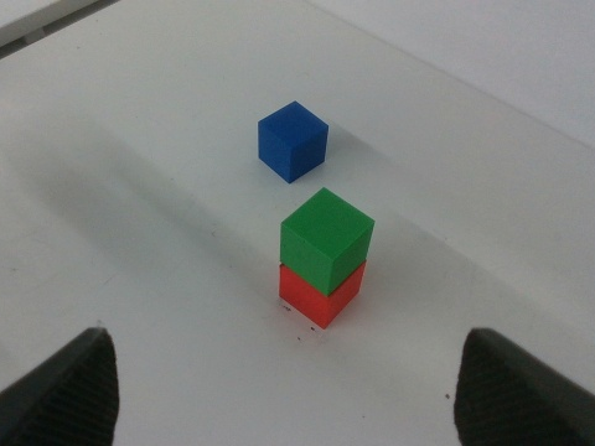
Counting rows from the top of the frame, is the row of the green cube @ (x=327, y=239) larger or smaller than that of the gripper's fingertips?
smaller
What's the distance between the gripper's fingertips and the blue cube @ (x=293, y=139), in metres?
0.443
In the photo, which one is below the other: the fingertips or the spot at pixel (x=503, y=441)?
the spot at pixel (x=503, y=441)
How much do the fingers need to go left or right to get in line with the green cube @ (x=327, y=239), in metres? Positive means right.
0.045
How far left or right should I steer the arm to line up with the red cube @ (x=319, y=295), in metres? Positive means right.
0.043
